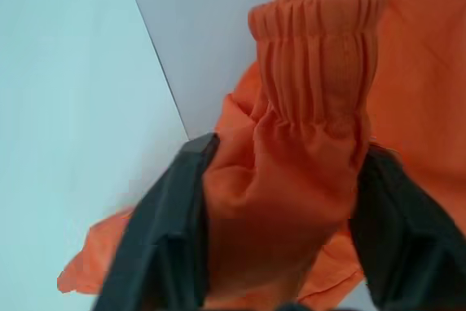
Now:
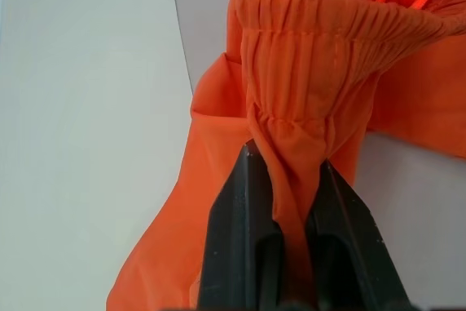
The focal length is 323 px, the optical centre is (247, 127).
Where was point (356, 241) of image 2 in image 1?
on the gripper
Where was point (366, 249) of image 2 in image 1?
on the gripper
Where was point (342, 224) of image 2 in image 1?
on the gripper
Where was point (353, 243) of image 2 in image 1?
on the gripper
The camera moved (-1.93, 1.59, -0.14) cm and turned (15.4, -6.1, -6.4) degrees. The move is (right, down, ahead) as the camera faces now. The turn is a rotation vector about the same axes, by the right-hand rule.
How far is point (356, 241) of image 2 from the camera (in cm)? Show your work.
Match in image 1: it moves with the camera, so can't triangulate
Depth by eye ≈ 6.0 cm
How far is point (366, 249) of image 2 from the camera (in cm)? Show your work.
Match in image 1: it moves with the camera, so can't triangulate
Depth by eye ≈ 6.0 cm
